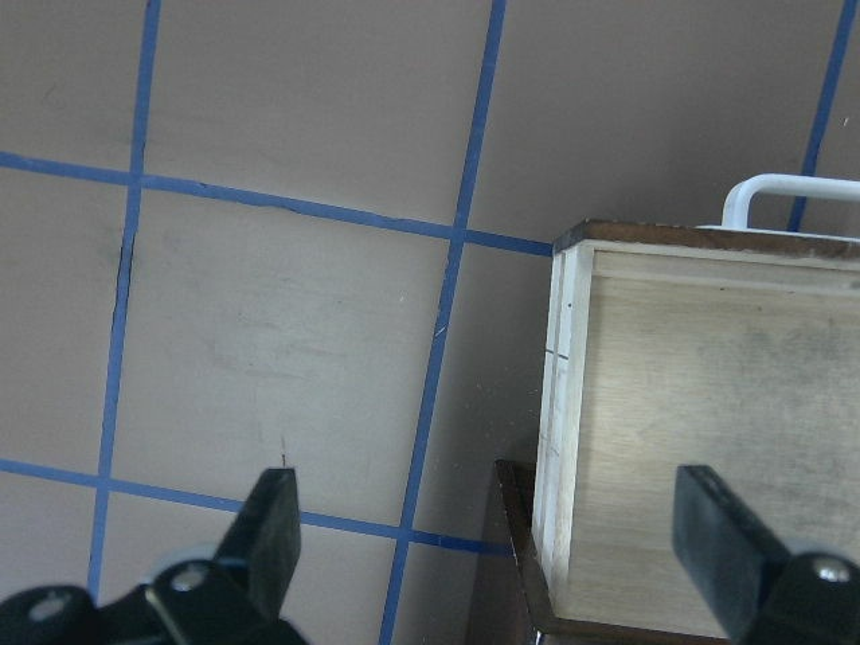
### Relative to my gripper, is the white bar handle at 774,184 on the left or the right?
Right

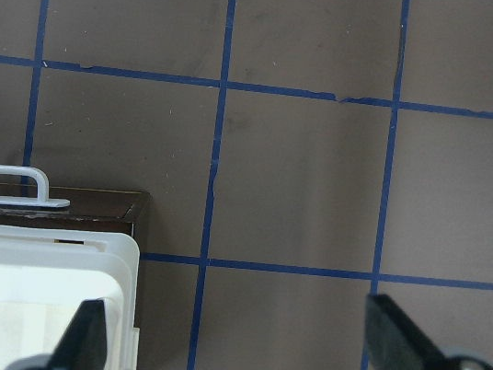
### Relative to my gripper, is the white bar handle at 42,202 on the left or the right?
Left

